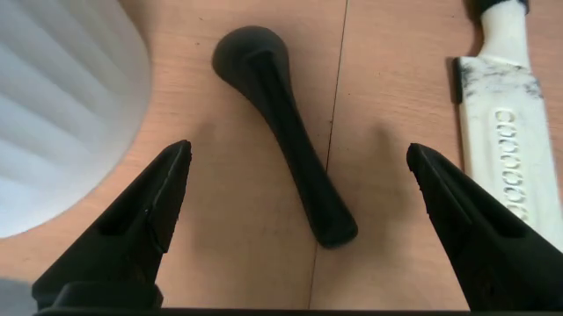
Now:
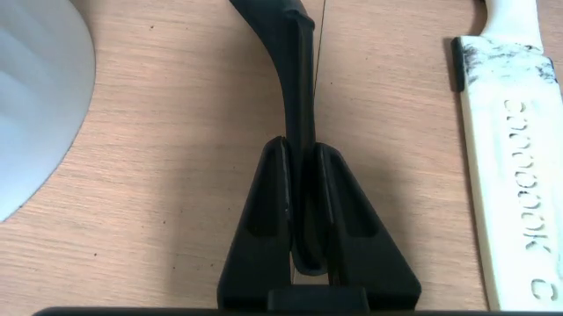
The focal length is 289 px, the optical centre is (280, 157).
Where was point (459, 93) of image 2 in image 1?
[458, 105]
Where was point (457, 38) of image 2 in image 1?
[458, 58]
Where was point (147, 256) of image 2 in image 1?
[194, 233]
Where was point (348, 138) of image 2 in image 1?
[362, 140]
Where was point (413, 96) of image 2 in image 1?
[418, 106]
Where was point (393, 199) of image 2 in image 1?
[400, 193]
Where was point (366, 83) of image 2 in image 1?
[378, 95]
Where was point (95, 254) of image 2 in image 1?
hidden
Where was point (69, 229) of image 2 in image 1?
hidden
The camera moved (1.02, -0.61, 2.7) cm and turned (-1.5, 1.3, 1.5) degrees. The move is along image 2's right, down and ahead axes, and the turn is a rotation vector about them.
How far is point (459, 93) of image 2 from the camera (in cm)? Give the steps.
Same point in image 1: (458, 105)
Lens distortion: small
With the camera's turn undone = (458, 105) rotated by (1.5, -1.3, -1.5) degrees = (448, 93)
Parallax in x = 448 - 459 = -11 px
Pixels from centre = 448 - 280 = 168 px
Depth = (focal length · move right - pixels from centre · move ahead) / parallax = (289 · 1.02 - 168 · 2.7) / (-11) = (294.78 - 453.6) / (-11) = -158.82 / (-11) = 14.4 cm
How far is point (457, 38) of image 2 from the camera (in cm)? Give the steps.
Same point in image 1: (458, 58)
Lens distortion: small
With the camera's turn undone = (458, 58) rotated by (1.5, -1.3, -1.5) degrees = (448, 46)
Parallax in x = 448 - 457 = -9 px, too small to triangulate
Estimated depth ≈ 15.4 cm
